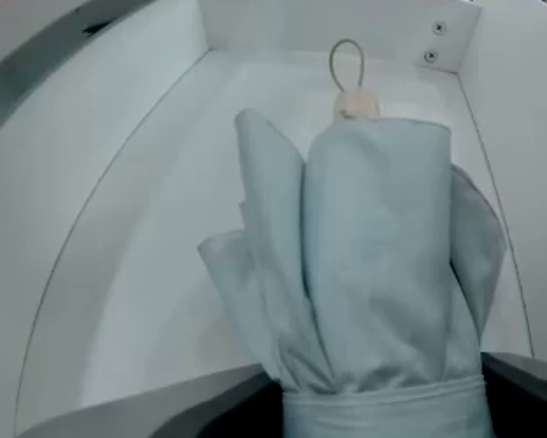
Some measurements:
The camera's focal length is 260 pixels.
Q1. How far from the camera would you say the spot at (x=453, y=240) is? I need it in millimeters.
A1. The camera is 73 millimeters from the spot at (x=453, y=240).

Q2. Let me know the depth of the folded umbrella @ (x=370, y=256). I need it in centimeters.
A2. Looks like 7.4 centimeters.

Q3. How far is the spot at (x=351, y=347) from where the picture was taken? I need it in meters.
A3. Looks like 0.071 meters.

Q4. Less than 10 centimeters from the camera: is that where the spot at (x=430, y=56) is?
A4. no

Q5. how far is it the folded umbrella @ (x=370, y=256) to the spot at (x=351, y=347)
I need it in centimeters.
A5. I get 2.8 centimeters.

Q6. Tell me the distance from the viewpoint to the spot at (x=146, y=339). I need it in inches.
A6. The spot at (x=146, y=339) sits about 5.3 inches away.

